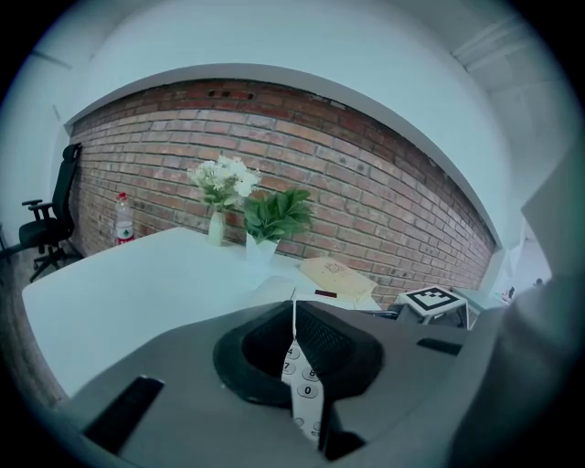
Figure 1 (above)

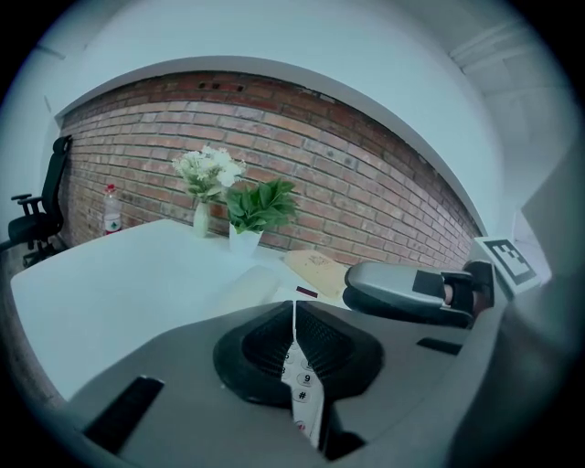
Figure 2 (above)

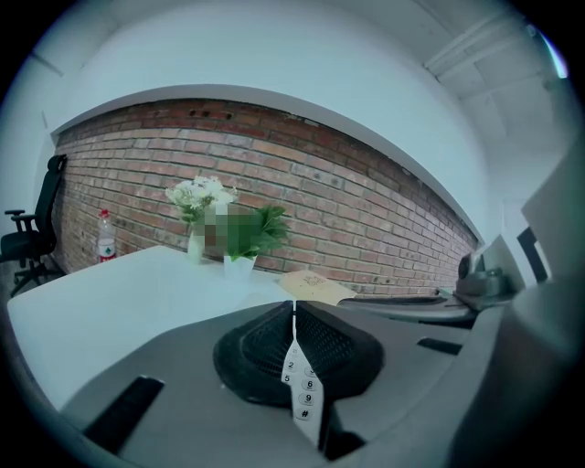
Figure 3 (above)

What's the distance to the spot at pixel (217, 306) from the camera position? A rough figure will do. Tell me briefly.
Estimated at 0.28 metres.
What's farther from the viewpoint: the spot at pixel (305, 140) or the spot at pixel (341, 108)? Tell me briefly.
Farther: the spot at pixel (305, 140)
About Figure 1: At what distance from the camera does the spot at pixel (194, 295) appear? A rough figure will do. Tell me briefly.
Approximately 0.23 metres.
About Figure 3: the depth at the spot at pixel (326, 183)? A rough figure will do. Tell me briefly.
The camera is 0.58 metres from the spot at pixel (326, 183).
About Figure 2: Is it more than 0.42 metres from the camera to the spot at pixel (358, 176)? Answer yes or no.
yes
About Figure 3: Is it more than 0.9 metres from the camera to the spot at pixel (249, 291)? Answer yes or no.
no
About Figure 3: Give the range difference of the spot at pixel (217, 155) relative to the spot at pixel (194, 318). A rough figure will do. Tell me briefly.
Around 0.27 metres, I think.
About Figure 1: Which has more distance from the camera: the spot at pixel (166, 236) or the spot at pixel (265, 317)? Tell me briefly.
Farther: the spot at pixel (166, 236)
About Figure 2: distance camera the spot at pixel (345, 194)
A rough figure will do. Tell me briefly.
Roughly 0.56 metres from the viewpoint.
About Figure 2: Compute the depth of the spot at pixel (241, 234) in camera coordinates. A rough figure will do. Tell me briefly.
The depth is 0.39 metres.
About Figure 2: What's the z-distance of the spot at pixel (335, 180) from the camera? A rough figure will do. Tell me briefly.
It's about 0.54 metres away.
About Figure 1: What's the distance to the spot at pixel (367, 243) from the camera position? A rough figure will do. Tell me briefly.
It's 0.60 metres away.
